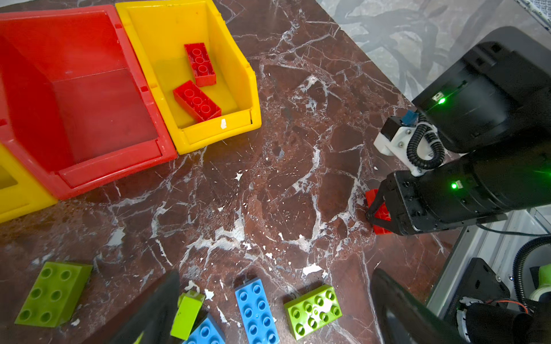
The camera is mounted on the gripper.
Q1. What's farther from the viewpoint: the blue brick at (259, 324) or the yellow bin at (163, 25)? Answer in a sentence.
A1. Between the blue brick at (259, 324) and the yellow bin at (163, 25), the one lying at greater depth is the yellow bin.

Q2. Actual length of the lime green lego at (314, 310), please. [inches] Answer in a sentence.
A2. The maximum extent of the lime green lego at (314, 310) is roughly 2.6 in.

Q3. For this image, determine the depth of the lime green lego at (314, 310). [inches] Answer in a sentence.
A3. The camera sees the lime green lego at (314, 310) at a depth of 9.1 in.

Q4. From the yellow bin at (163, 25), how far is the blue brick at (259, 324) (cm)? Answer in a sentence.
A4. The actual distance between the yellow bin at (163, 25) and the blue brick at (259, 324) is close to 37.9 cm.

